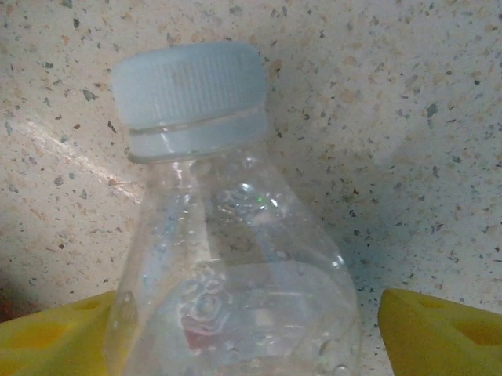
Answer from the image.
Question: Give me the depth of the white cap.
Answer: 6.6 centimeters

Question: In the photo, does the white cap appear to the left of the hand?
Answer: yes

Question: vertical gripper-frame offset to the white cap?
Answer: 6.1 centimeters up

